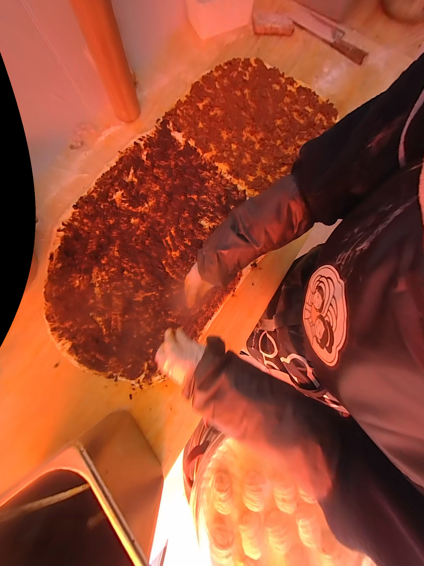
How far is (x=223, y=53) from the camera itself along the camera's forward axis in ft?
2.324

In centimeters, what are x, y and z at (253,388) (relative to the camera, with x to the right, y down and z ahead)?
(6.2, 15.7, 26.9)

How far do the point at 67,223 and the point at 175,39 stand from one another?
842mm

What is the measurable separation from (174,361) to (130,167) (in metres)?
0.596

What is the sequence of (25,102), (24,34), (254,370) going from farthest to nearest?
1. (25,102)
2. (24,34)
3. (254,370)

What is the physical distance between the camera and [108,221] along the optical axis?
0.532 meters

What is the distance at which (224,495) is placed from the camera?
1.567ft

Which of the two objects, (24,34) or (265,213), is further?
(24,34)

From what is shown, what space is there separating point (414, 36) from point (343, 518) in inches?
58.17

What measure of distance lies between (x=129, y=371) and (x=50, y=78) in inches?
32.14

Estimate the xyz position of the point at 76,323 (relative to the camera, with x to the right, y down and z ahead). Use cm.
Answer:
(-35.7, 10.7, 47.5)

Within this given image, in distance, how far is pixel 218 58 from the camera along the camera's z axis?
2.365 ft

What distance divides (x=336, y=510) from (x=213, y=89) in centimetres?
106.1

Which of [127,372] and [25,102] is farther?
[25,102]

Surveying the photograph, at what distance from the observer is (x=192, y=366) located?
1.001 feet

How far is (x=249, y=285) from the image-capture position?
51.9 centimetres

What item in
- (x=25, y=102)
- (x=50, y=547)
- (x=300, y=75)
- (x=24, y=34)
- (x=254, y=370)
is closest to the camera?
(x=254, y=370)

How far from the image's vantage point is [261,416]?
251 mm

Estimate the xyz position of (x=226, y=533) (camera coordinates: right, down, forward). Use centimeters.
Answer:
(3.9, 65.8, 47.6)

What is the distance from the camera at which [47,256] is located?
0.510 m

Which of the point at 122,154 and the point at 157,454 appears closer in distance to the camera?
the point at 157,454

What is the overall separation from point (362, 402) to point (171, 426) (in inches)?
17.62

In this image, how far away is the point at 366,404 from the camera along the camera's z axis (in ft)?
0.567
